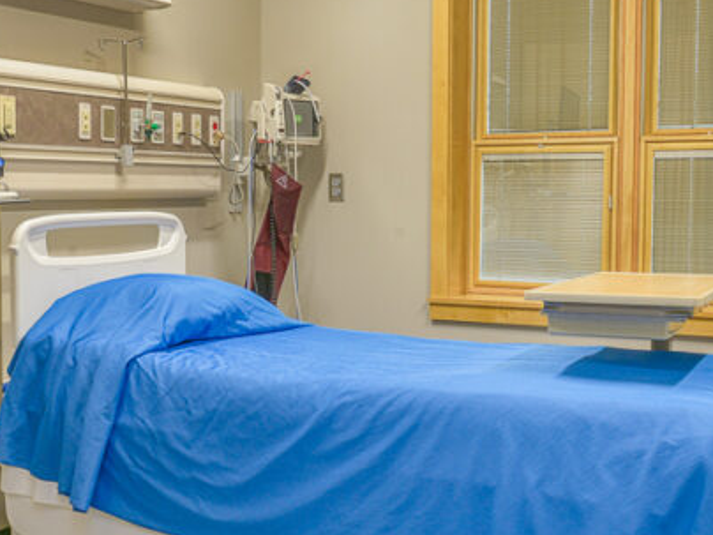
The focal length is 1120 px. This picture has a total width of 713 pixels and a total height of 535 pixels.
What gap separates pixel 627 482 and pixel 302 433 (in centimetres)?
68

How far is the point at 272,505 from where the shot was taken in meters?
2.50

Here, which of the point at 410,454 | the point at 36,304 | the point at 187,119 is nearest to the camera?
the point at 410,454

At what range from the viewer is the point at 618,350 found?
2.97 m

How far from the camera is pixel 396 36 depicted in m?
4.25

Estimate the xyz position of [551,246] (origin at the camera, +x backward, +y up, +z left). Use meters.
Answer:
(-4.27, 0.08, -0.71)

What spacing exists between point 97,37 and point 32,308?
1077 mm

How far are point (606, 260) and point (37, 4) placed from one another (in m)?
2.18

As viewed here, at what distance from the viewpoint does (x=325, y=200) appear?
4440mm

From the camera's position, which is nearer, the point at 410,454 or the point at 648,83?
the point at 410,454

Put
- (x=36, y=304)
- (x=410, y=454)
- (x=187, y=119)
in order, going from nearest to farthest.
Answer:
(x=410, y=454) < (x=36, y=304) < (x=187, y=119)

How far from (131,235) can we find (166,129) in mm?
396

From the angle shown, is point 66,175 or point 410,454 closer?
point 410,454

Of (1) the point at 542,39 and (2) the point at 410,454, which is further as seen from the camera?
(1) the point at 542,39

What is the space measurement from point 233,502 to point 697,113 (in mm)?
2352

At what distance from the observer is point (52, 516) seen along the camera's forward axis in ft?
9.35

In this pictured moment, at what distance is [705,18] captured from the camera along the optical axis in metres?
4.03

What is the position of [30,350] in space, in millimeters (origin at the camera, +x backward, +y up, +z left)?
(-2799, -214, 835)

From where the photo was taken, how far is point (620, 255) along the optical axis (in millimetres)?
4134

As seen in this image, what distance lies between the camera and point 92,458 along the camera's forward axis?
265 cm

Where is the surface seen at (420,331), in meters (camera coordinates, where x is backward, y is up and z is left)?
(-4.30, -0.24, -0.24)

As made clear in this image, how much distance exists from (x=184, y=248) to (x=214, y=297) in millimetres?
548

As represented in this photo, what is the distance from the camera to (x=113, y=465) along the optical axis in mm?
2699
